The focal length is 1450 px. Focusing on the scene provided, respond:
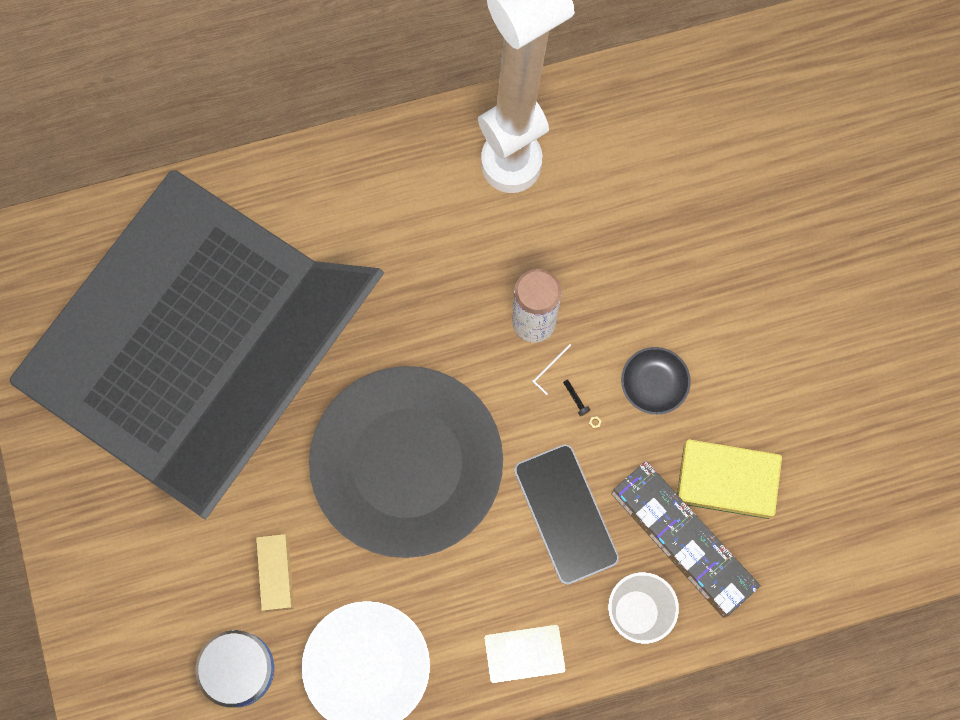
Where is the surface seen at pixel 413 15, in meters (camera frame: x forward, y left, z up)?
(2.879, 0.132, 0.684)

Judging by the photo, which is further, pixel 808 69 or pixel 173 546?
pixel 808 69

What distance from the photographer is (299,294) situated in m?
1.724

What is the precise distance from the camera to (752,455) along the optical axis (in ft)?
5.524

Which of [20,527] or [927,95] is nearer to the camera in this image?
[20,527]

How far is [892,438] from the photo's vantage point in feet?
5.633

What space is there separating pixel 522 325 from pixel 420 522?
25.8 cm

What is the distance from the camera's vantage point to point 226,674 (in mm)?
1620

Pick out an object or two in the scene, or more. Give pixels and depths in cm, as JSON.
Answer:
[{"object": "can", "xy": [536, 305], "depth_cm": 161.8}, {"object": "phone", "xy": [566, 514], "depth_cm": 168.9}]

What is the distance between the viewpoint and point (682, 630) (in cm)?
166.4

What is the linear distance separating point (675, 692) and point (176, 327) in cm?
125.5

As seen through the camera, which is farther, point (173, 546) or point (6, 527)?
point (6, 527)

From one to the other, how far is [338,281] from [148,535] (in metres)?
0.373

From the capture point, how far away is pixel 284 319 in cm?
170.7

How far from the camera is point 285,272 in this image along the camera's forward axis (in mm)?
1756

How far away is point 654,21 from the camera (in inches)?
113.15

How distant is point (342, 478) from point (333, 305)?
0.217m

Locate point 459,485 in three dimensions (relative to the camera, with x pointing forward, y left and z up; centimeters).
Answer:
(170.0, 2.4, -14.7)
